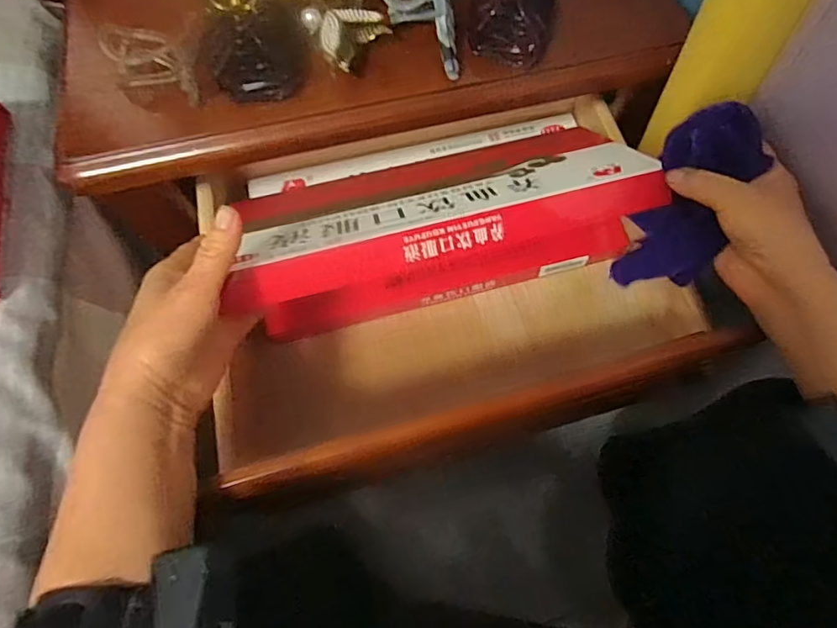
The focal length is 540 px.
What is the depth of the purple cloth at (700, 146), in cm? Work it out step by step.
Edges: (735, 102), (626, 286)
Actual span ~ 15.8 cm
Apparent span = sqrt((735 - 626)**2 + (286 - 102)**2) = 214 px
Depth = focal length * actual span / apparent span = 540 * 15.8 / 214 = 39.9 cm
